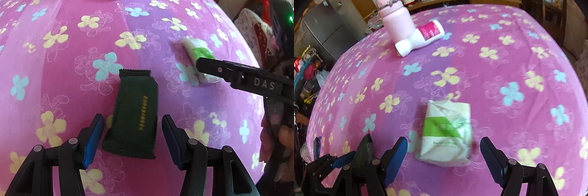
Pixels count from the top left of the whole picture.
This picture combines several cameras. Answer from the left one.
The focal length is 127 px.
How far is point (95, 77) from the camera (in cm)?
14.4
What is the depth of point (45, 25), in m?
0.166
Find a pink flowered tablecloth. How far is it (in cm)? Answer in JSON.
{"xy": [52, 55], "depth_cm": 14.5}
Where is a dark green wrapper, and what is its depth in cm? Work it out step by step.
Position in the image: (134, 114)
Edges: (113, 112), (157, 115)
Apparent span = sqrt((157 - 113)^2 + (115 - 112)^2) = 44 px
Physical span: about 4.2 cm
Depth = focal length * physical span / apparent span = 127 * 4.2 / 44 = 12.1 cm
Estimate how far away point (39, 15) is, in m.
0.175
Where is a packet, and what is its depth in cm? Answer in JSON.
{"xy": [198, 53], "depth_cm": 16.4}
